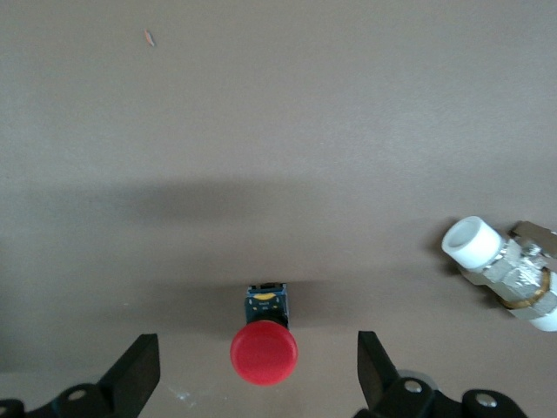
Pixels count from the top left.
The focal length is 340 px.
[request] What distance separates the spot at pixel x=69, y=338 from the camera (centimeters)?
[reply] 27.3 cm.
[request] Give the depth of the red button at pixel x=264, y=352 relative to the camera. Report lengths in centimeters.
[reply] 19.4 cm.
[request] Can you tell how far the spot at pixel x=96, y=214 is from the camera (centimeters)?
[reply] 25.8 cm.
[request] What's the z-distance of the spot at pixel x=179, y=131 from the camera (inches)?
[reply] 9.8 in.
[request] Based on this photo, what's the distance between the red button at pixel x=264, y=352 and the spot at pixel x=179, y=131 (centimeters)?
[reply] 16.4 cm.
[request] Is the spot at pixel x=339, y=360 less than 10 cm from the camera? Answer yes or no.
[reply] No.
